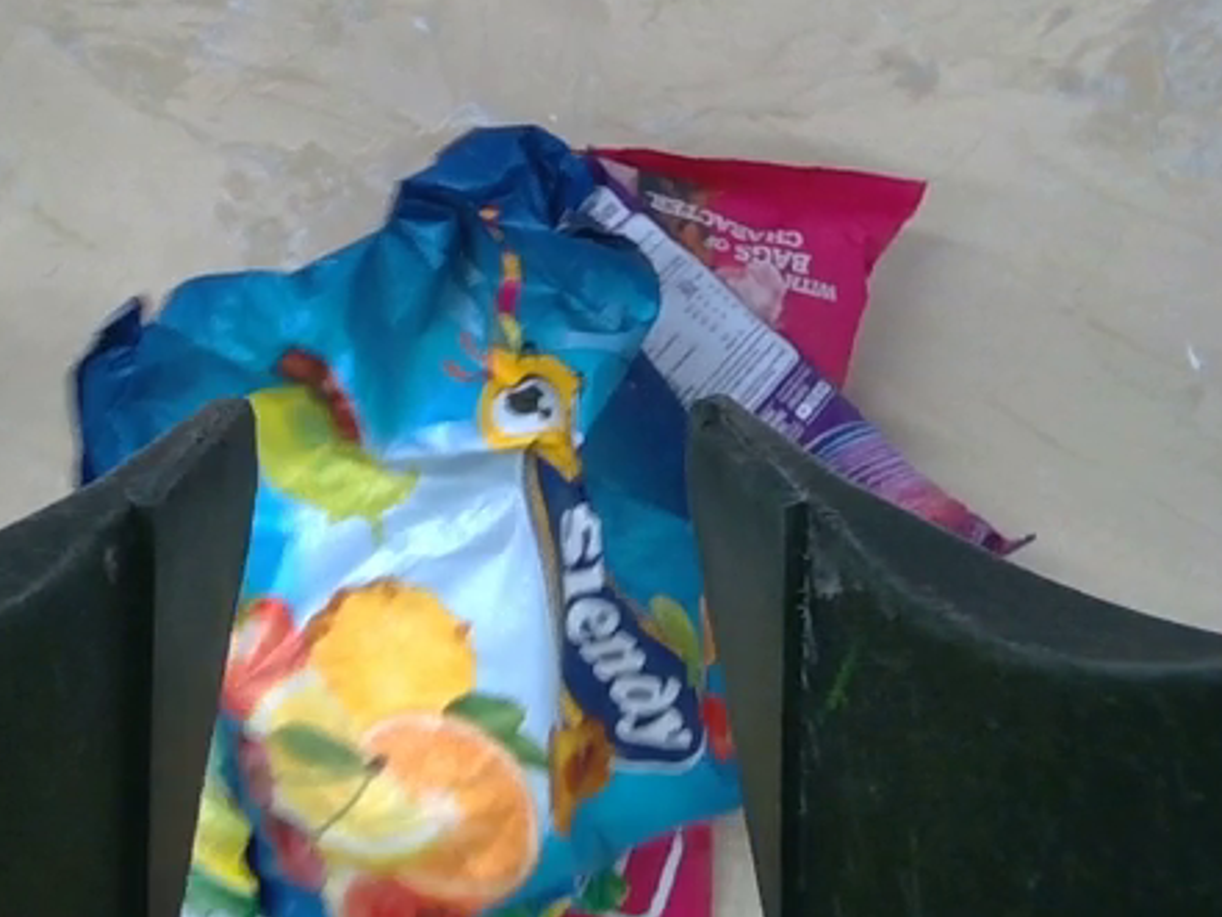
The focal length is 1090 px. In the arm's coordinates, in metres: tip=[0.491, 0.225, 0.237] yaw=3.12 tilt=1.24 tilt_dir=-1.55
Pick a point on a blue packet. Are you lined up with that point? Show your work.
Blue packet: at (433, 649)
Where the gripper would land if lowered vertically: (521, 522)
Error right in the image ≈ -0.020 m
Error up in the image ≈ -0.025 m
Image right, in the arm's axes = (cos(yaw), sin(yaw)) = (cos(3.12), sin(3.12)) = (-1.000, 0.022)
Image up, in the arm's axes = (-sin(yaw), cos(yaw)) = (-0.022, -1.000)
Move = error right · image right + error up · image up = -0.020 · (-1.000, 0.022) + (-0.025) · (-0.022, -1.000) = (0.021, 0.025) m
Target = tip + move = (0.491, 0.225) + (0.021, 0.025) = (0.512, 0.250) m
Length of the move = √(0.021² + 0.025²) = 0.033 m
Lined up (within 0.02 m)? 0.033 ≥ 0.02, so no
